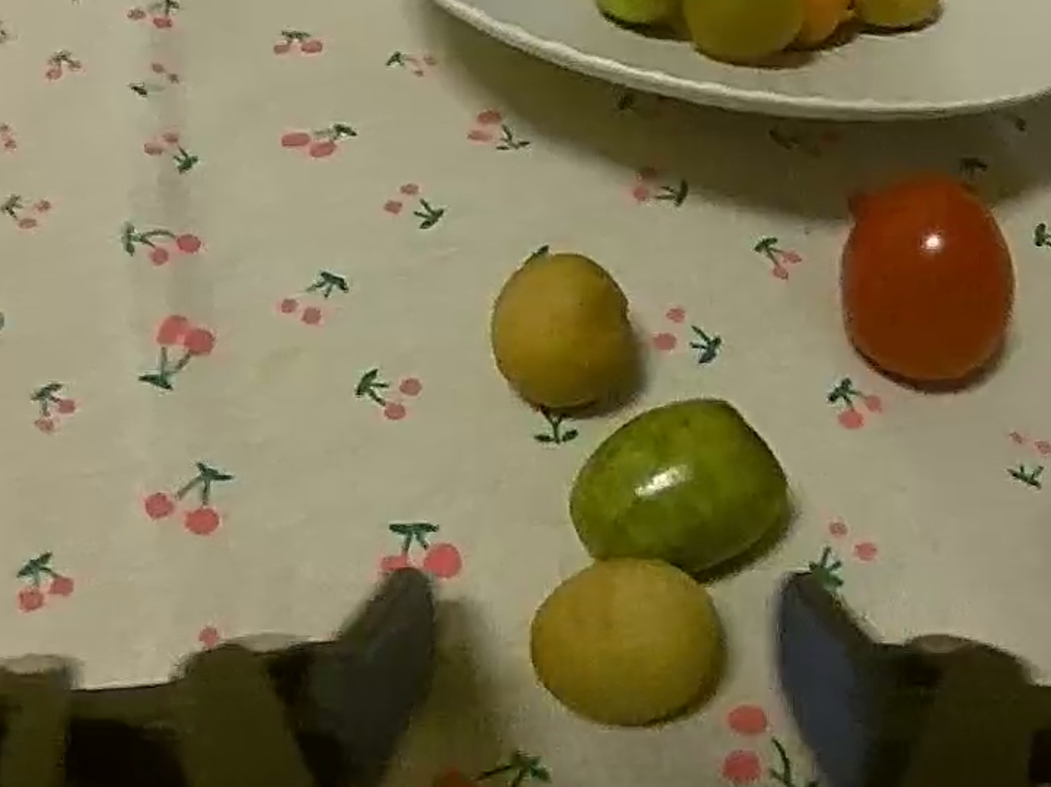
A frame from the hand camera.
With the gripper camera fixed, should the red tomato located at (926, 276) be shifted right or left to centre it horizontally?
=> left
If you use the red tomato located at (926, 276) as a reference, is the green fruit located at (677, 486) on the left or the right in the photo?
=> left
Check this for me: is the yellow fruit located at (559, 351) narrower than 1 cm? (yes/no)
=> No.
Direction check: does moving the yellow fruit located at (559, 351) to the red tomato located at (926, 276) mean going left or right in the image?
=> right
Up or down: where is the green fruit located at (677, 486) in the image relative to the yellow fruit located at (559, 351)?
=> down
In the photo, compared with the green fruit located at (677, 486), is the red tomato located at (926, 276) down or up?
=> up
